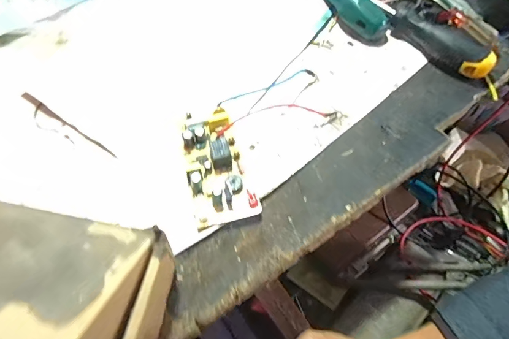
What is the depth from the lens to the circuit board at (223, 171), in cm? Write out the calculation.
Opposite edges: (189, 113), (219, 224)
True size parallel to the image plane ~ 9.2 cm
Apparent size = sqrt((219 - 189)**2 + (224 - 113)**2) = 115 px
Focal length ~ 350 px
Distance = focal length * true size / apparent size = 350 * 9.2 / 115 = 28.0 cm
